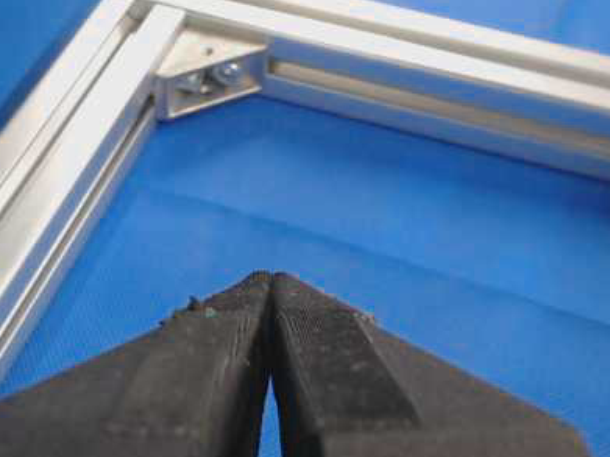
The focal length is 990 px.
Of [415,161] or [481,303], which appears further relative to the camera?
[415,161]

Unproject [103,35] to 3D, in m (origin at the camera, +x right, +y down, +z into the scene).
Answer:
(-0.070, -0.067, 0.346)

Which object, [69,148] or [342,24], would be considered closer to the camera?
[69,148]

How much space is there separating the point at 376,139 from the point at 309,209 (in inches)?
1.67

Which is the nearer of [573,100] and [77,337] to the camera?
[77,337]

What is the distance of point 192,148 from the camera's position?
0.331m

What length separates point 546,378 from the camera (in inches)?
10.87

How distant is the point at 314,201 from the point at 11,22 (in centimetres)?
14.6

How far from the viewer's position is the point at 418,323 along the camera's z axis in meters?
0.286

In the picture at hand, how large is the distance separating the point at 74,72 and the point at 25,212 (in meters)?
0.071

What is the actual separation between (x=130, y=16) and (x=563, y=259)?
174 millimetres

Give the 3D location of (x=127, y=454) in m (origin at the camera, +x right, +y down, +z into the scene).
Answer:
(-0.013, 0.016, 0.071)

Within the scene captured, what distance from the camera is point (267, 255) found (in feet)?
0.984

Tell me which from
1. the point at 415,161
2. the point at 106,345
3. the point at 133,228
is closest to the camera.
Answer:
the point at 106,345

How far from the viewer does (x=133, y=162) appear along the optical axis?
1.065 ft

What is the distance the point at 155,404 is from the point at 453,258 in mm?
232

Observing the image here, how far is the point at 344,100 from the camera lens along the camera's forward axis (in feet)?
1.127

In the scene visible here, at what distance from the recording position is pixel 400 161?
1.097ft

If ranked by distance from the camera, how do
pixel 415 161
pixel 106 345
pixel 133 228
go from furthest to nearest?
1. pixel 415 161
2. pixel 133 228
3. pixel 106 345

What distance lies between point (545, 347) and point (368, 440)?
0.724 feet

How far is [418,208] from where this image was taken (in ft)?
1.046

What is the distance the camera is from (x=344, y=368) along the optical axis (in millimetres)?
94

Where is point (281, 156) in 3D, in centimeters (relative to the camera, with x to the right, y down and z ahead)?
(-0.8, -2.4, 33.1)
